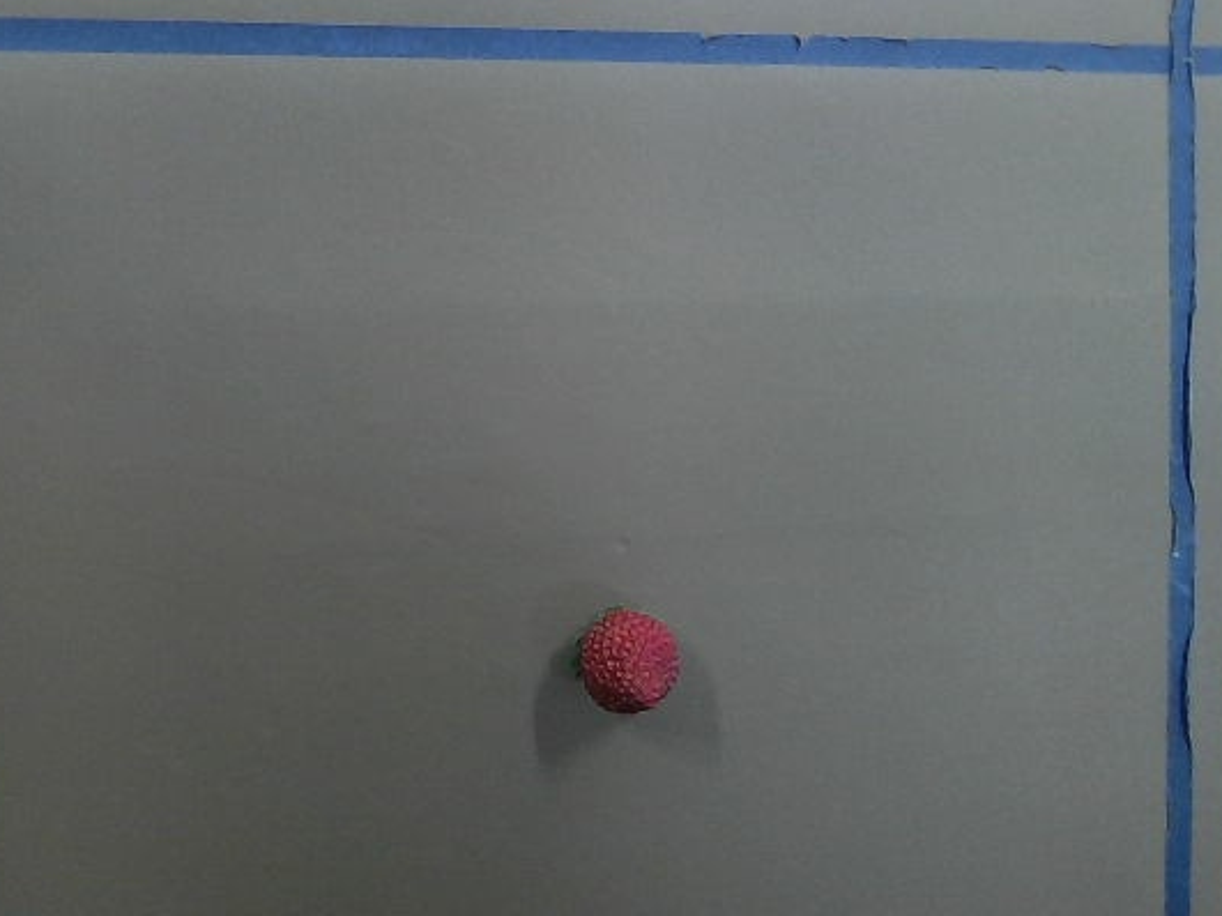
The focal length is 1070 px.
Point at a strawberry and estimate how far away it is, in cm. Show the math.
Location: (627, 652)
Opposite edges: (591, 697), (664, 624)
Apparent size = sqrt((664 - 591)^2 + (697 - 624)^2) = 103 px
Actual size: about 3.1 cm
Depth = focal length * actual size / apparent size = 1070 * 3.1 / 103 = 32.2 cm
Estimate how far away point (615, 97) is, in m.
0.339
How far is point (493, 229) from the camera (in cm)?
33.5
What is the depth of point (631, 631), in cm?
32.0
